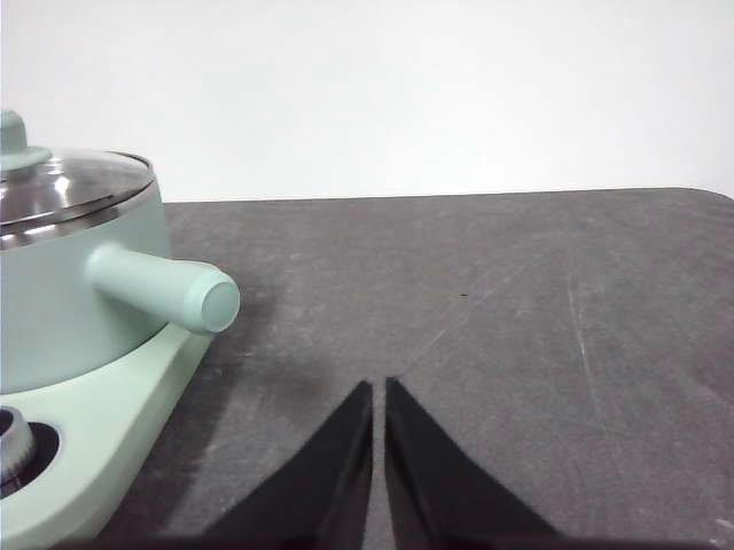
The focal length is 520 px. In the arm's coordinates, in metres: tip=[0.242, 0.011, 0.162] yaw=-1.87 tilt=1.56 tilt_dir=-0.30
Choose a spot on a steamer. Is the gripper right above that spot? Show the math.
Steamer: at (63, 297)
Going straight down, the gripper lands: below the picture
Error right in the picture ≈ -0.165 m
Error up in the picture ≈ 0.143 m
Picture right, in the arm's axes = (cos(yaw), sin(yaw)) = (cos(-1.87), sin(-1.87)) = (-0.295, -0.956)
Picture up, in the arm's axes = (-sin(yaw), cos(yaw)) = (0.956, -0.295)
Move = error right × picture right + error up × picture up = -0.165 × (-0.295, -0.956) + 0.143 × (0.956, -0.295) = (0.185, 0.116) m
New position = tip + move = (0.242, 0.011) + (0.185, 0.116) = (0.427, 0.127) m
Distance to move = √(0.185² + 0.116²) = 0.218 m
Lined up (within 0.02 m)? 0.218 ≥ 0.02, so no
